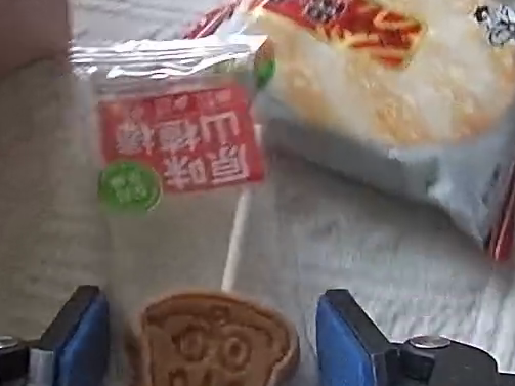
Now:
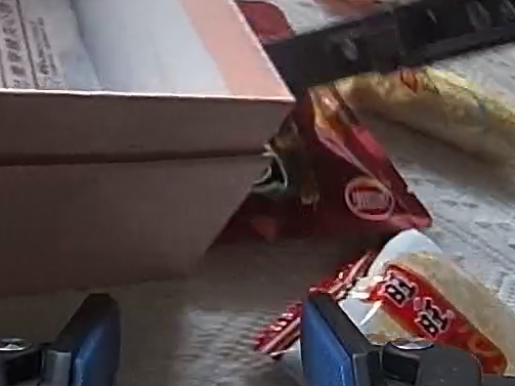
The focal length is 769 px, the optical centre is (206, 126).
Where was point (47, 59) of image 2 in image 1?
out of view
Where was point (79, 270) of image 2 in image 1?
out of view
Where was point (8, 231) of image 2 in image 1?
out of view
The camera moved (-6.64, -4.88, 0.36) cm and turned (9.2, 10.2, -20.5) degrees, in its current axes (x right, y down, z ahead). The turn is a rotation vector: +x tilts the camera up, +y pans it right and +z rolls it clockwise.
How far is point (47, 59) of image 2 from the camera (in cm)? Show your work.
Match in image 1: out of view, so can't triangulate
Depth ~ 22.7 cm
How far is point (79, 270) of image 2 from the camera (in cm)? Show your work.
Match in image 1: out of view, so can't triangulate
Depth ~ 18.3 cm
